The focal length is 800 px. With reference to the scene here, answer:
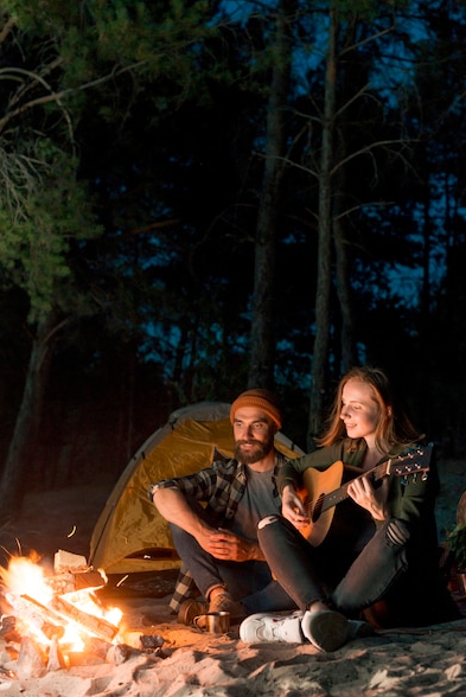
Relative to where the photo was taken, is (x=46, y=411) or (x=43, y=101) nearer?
(x=43, y=101)

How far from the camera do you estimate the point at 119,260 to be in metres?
11.5

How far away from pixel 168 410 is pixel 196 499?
1500 cm

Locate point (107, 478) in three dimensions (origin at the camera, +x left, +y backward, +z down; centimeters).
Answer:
(323, -2056, 334)

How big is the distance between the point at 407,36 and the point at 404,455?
8.24m

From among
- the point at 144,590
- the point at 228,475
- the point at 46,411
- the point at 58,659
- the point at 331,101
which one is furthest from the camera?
the point at 46,411

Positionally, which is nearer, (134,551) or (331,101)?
(134,551)

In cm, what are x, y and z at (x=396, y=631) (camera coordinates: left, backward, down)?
(-70, -345, 122)

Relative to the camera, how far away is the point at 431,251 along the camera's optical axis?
63.8 ft

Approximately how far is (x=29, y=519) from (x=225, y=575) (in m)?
8.15

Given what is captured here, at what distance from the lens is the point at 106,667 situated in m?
3.29

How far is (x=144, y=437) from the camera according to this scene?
66.9 ft

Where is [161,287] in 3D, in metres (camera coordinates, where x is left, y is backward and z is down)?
(1.05, -11.86, -0.91)

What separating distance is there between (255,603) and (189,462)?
3.02m

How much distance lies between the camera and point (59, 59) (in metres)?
8.65

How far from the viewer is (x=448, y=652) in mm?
3023

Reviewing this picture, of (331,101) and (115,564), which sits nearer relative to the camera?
(115,564)

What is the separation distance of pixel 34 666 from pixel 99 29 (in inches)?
249

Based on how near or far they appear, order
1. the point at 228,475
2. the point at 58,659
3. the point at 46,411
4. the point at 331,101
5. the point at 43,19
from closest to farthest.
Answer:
the point at 58,659 < the point at 228,475 < the point at 43,19 < the point at 331,101 < the point at 46,411

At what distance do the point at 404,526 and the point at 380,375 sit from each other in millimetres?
812

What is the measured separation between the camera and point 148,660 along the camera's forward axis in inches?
130

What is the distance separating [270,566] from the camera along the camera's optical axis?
3579mm

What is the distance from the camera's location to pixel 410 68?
9.53m
